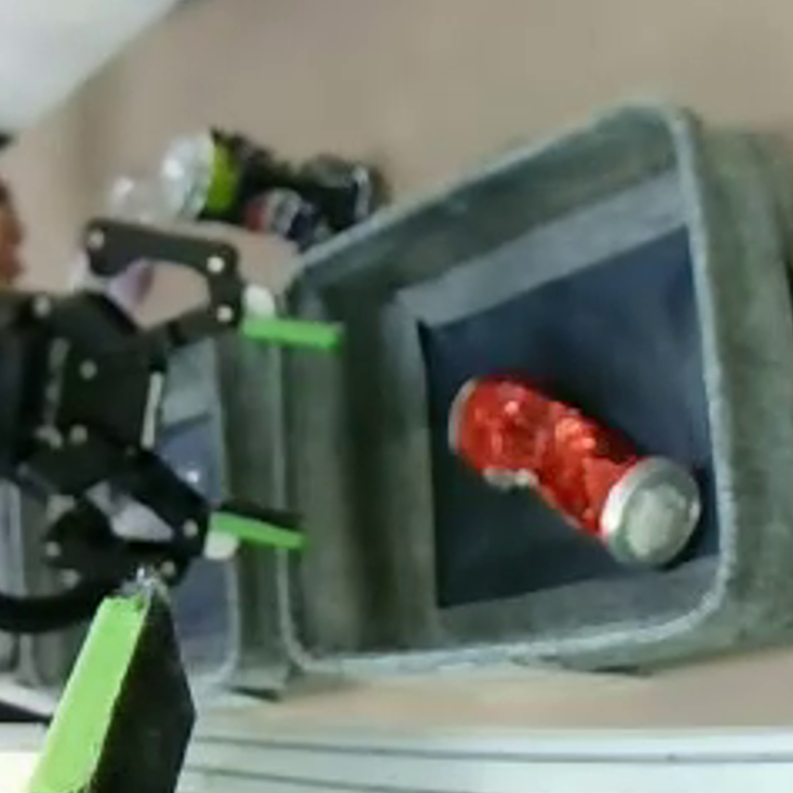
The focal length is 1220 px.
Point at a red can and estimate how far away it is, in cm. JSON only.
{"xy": [634, 500], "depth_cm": 50.0}
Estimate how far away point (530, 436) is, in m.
0.56
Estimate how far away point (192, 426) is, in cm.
87.6
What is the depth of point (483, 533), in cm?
62.5
